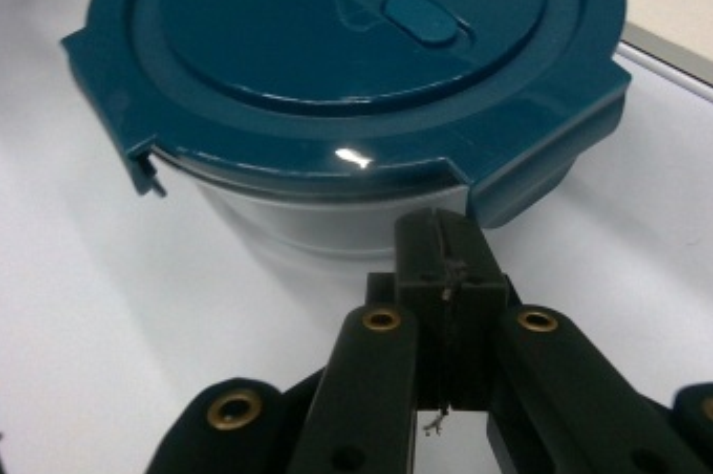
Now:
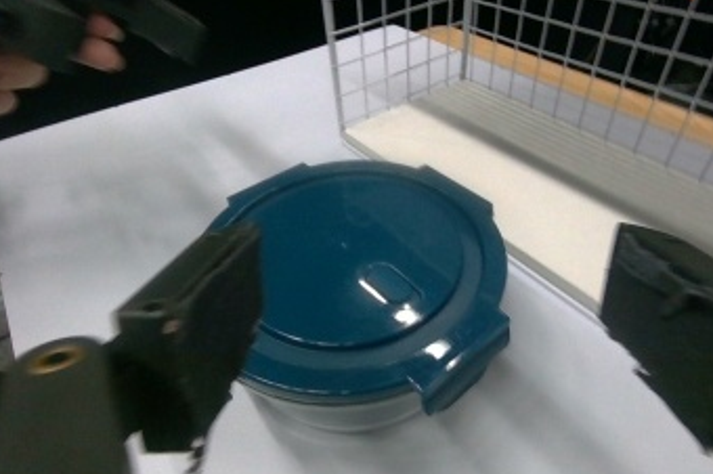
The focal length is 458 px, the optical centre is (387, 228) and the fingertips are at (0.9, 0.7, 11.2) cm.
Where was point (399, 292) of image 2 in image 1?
[437, 30]
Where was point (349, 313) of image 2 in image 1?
[347, 58]
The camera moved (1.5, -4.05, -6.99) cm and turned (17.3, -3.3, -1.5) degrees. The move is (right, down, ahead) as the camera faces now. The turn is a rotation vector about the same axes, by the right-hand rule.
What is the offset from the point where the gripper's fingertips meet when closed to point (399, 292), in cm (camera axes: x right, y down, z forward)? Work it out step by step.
Match in image 1: (437, 30)
Lens distortion: small
With the camera's turn undone = (437, 30) rotated by (-17.3, 3.3, 1.5) degrees = (462, 180)
Disparity in y = 180 - 292 = -112 px
Pixels from centre = 180 - 228 = -48 px
Depth = (focal length * move down - pixels from centre * move ahead) / disparity = (458 * (-4.05) - (-48) * (-6.99)) / (-112) = (-1854.9 - 335.52) / (-112) = -2190.42 / (-112) = 19.6 cm
Right of the camera = (x - centre x) * depth / focal length = (399 - 387) * 19.6 / 458 = 0.5 cm
Down from the camera = (y - centre y) * depth / focal length = (292 - 228) * 19.6 / 458 = 2.7 cm
Offset = (right, down, depth) - fingertips = (0.5, 2.7, 19.6) - (0.9, 0.7, 11.2) = (-0.4, 2.0, 8.4) cm
Between the fingers? no
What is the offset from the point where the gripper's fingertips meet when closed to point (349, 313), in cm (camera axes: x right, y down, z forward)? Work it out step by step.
Match in image 1: (347, 58)
Lens distortion: small
With the camera's turn undone = (347, 58) rotated by (-17.3, 3.3, 1.5) degrees = (378, 203)
Disparity in y = 203 - 313 = -110 px
Pixels from centre = 203 - 228 = -25 px
Depth = (focal length * move down - pixels from centre * move ahead) / disparity = (458 * (-4.05) - (-25) * (-6.99)) / (-110) = (-1854.9 - 174.75) / (-110) = -2029.65 / (-110) = 18.5 cm
Right of the camera = (x - centre x) * depth / focal length = (349 - 387) * 18.5 / 458 = -1.5 cm
Down from the camera = (y - centre y) * depth / focal length = (313 - 228) * 18.5 / 458 = 3.4 cm
Offset = (right, down, depth) - fingertips = (-1.5, 3.4, 18.5) - (0.9, 0.7, 11.2) = (-2.4, 2.7, 7.3) cm
Between the fingers? no
